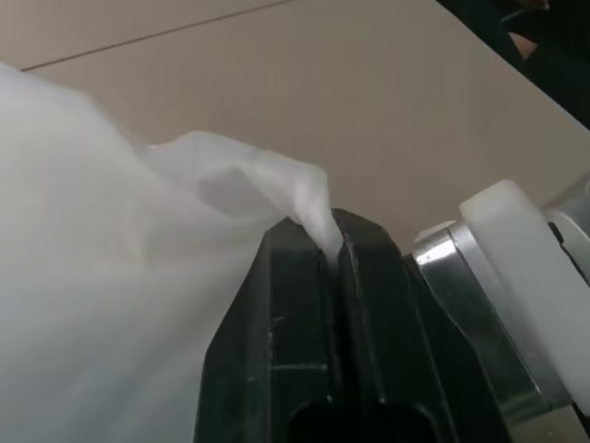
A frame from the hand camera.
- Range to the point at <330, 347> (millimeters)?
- Approx. 63 millimeters
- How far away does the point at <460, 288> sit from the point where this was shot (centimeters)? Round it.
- Approx. 12 centimeters
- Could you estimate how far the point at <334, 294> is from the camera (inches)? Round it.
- Approx. 3 inches
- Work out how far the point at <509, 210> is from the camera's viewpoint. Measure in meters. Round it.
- Approx. 0.13 meters
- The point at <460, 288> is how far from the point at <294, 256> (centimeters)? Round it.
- Approx. 6 centimeters
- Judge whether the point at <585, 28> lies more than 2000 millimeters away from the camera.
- No
